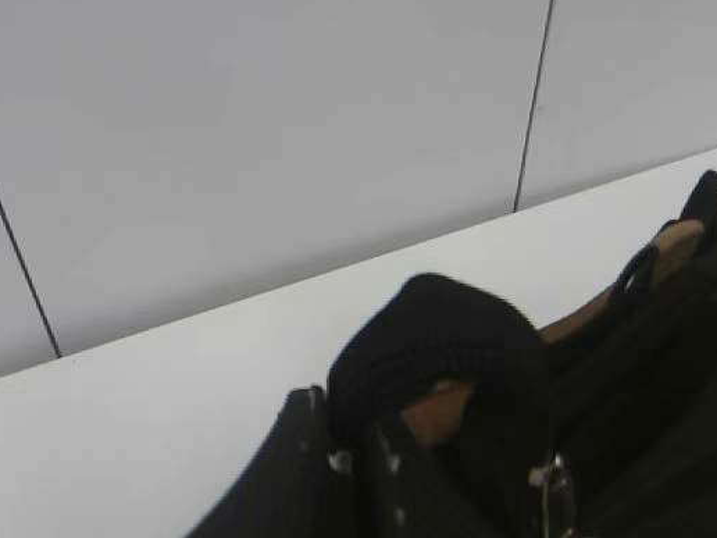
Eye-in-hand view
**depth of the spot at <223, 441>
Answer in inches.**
That's 15.3 inches.

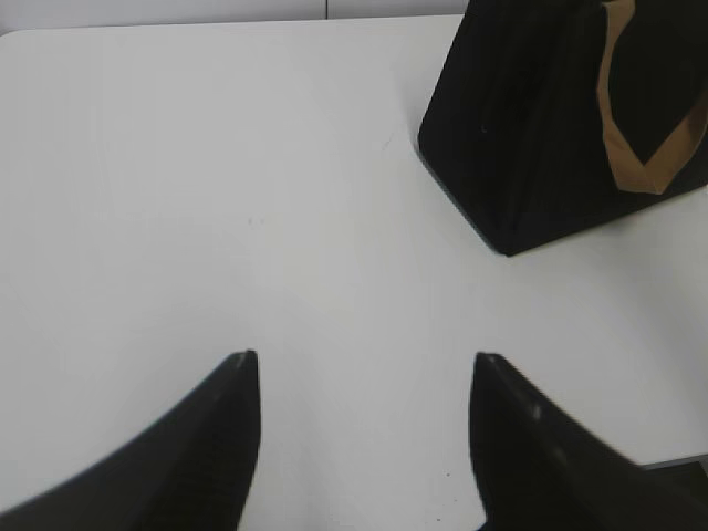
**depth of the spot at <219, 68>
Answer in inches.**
That's 23.2 inches.

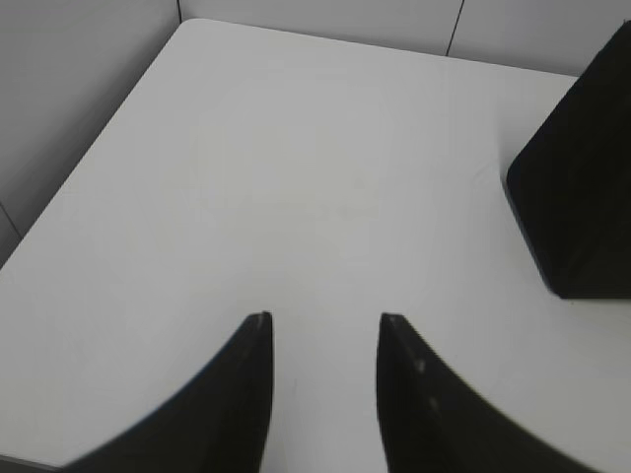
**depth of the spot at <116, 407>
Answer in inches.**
That's 12.7 inches.

